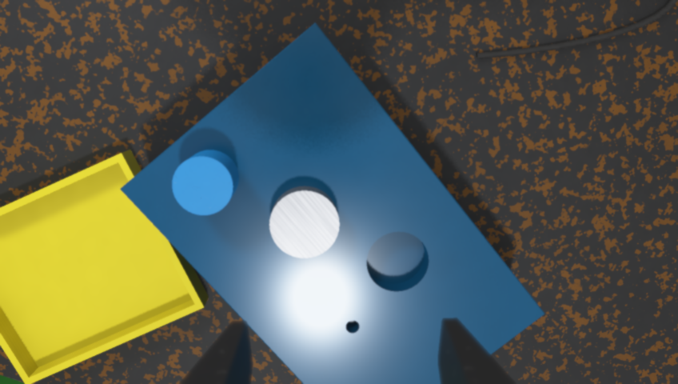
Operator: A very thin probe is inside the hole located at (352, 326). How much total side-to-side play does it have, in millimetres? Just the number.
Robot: 7
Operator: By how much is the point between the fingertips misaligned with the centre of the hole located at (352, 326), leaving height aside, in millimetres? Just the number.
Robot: 65
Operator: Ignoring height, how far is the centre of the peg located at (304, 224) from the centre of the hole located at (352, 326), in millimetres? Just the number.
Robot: 59
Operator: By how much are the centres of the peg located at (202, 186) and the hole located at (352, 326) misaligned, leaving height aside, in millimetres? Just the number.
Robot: 99
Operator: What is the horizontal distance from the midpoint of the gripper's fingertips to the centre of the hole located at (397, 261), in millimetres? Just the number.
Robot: 46
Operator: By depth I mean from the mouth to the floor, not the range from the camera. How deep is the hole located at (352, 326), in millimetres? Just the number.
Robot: 7
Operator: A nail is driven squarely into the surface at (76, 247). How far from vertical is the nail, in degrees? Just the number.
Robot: 0
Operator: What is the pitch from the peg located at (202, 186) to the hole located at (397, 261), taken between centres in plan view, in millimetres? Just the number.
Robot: 96
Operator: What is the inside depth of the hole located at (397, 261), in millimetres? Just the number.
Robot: 10
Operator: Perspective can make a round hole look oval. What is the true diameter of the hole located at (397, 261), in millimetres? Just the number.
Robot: 30
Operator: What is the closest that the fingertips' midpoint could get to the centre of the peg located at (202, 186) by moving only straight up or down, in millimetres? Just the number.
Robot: 53
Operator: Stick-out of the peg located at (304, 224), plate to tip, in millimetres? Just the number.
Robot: 11
